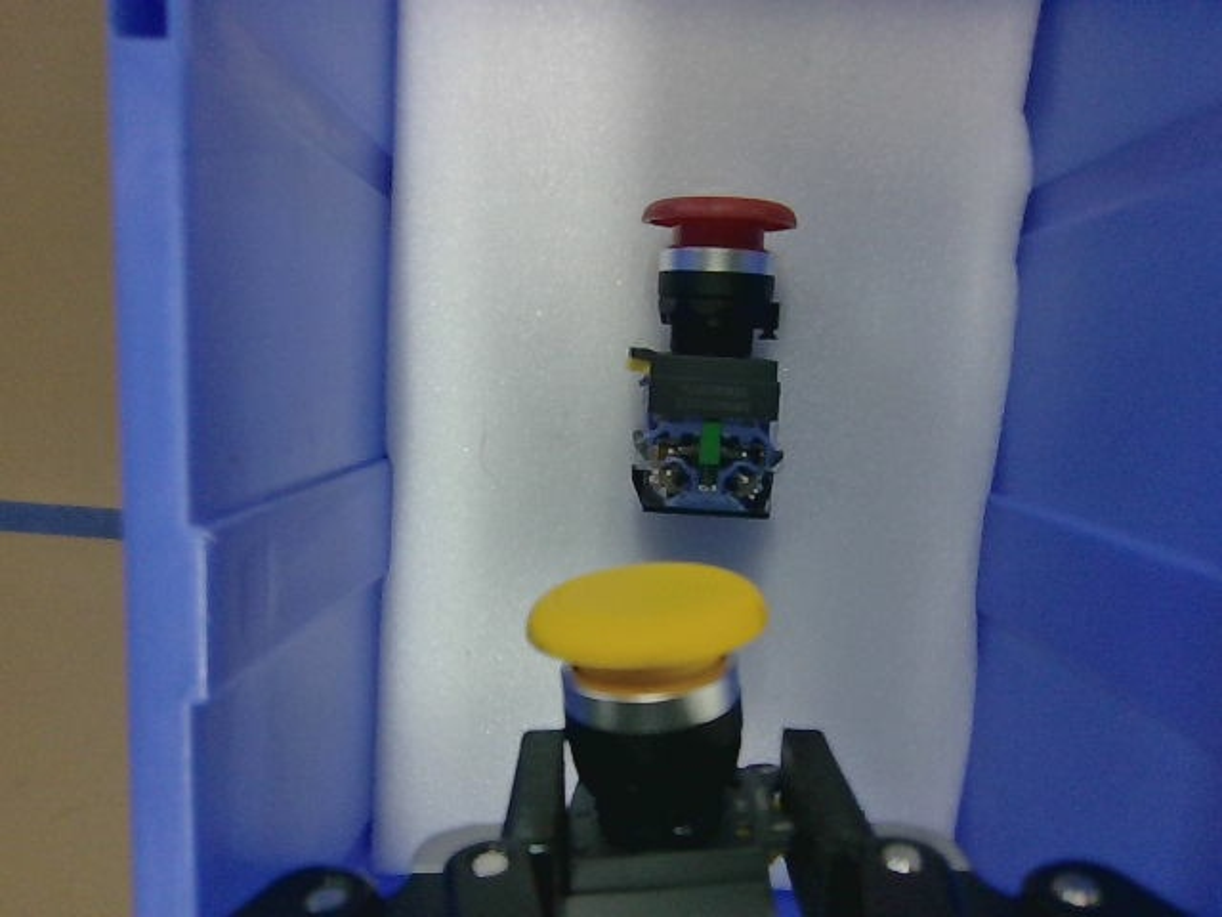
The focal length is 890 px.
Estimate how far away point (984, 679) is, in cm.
24.9
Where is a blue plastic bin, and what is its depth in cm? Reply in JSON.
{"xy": [289, 480], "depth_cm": 18.5}
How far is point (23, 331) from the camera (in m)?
0.28
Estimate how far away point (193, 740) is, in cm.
15.1
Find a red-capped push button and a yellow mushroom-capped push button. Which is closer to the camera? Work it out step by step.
Red-capped push button: pixel (711, 373), depth ≈ 21.7 cm
Yellow mushroom-capped push button: pixel (650, 616), depth ≈ 13.9 cm
Compare the depths: 13.9 < 21.7
Closer to the camera: yellow mushroom-capped push button
